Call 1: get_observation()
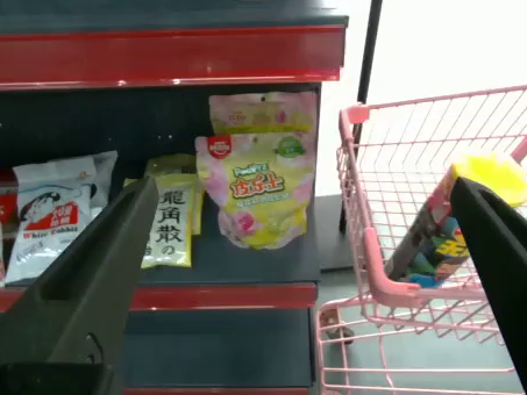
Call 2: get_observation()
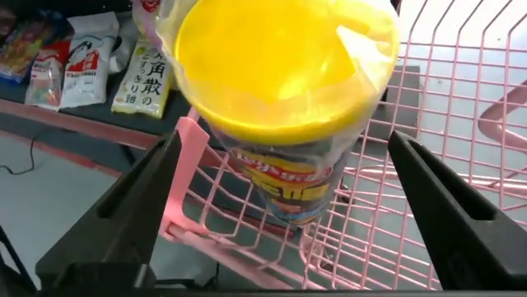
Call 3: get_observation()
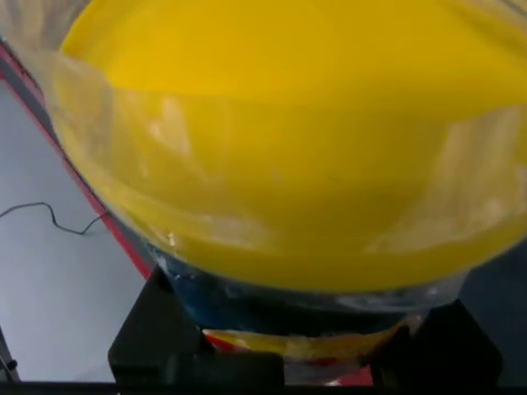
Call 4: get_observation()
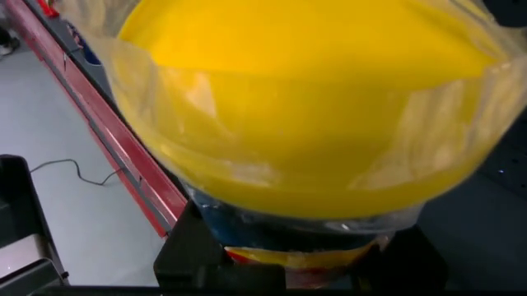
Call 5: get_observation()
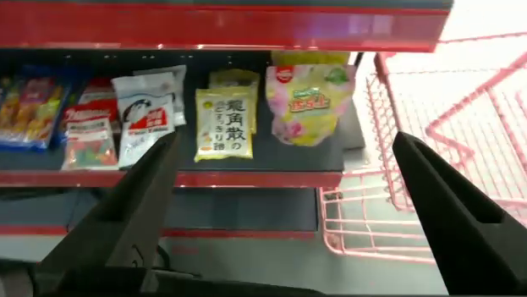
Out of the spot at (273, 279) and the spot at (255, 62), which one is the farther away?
the spot at (273, 279)
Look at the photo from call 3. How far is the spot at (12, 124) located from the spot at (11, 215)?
approximately 56.9 cm
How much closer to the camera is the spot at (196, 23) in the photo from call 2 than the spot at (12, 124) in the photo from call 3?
167.6 cm
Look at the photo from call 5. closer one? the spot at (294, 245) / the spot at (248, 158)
the spot at (248, 158)
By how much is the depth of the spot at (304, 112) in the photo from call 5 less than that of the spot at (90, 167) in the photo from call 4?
83.1 cm
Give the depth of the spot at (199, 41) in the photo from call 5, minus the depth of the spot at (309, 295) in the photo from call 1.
-32.2 cm
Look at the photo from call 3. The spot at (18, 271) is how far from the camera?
approximately 131.8 cm
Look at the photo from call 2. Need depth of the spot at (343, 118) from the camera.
approximately 7.6 cm
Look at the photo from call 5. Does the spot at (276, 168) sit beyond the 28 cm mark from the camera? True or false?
true
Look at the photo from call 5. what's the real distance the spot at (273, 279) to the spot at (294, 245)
approximately 13.8 cm
